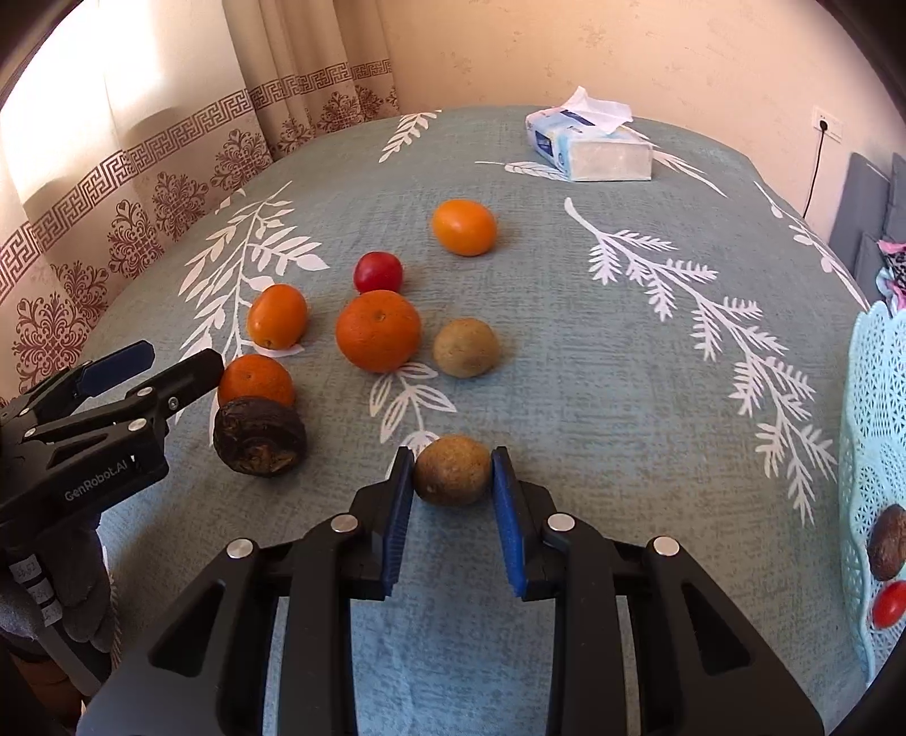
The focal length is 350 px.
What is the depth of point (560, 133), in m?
0.252
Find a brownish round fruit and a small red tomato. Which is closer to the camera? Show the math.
Brownish round fruit: pixel (454, 466), depth ~ 10.9 cm
Small red tomato: pixel (379, 269), depth ~ 18.8 cm
Compare the depths: 10.9 < 18.8
Answer: brownish round fruit
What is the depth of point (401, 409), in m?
0.154
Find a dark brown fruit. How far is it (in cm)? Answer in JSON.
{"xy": [259, 435], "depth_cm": 12.5}
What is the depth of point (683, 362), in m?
0.143
